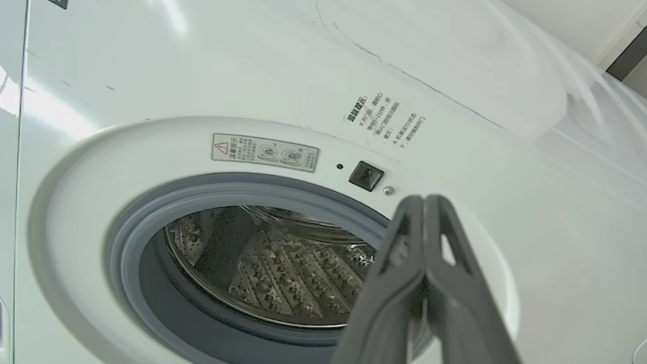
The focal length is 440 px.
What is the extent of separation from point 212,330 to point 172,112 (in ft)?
1.186

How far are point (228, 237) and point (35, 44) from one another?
544 mm

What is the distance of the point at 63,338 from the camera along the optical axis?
1.837 feet

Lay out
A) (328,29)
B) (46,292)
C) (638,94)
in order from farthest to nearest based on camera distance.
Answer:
(638,94)
(46,292)
(328,29)

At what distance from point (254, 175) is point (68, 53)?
14.6 cm

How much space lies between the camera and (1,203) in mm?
433

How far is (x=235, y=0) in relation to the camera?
273mm

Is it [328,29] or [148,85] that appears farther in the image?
[148,85]

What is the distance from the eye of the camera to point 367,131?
308mm

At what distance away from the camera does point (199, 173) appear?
389mm

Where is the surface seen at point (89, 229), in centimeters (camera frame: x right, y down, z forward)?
(-21.1, 4.3, 45.4)

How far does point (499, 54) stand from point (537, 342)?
30.4cm

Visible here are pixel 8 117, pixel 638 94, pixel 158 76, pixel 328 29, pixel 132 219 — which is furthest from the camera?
pixel 638 94

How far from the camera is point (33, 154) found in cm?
38.8

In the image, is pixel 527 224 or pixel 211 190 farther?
pixel 211 190

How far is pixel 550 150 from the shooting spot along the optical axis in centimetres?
30.3

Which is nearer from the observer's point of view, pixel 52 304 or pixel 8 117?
pixel 8 117

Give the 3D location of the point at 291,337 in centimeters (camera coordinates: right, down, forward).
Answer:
(-4.3, 21.7, 63.7)

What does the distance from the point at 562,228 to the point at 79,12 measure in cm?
36.8

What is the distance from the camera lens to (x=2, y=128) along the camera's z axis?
0.380 meters

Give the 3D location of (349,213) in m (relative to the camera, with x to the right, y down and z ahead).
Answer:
(0.022, 0.027, 0.383)

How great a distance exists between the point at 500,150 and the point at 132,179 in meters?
0.301

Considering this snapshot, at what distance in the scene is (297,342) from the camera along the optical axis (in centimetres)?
63.3
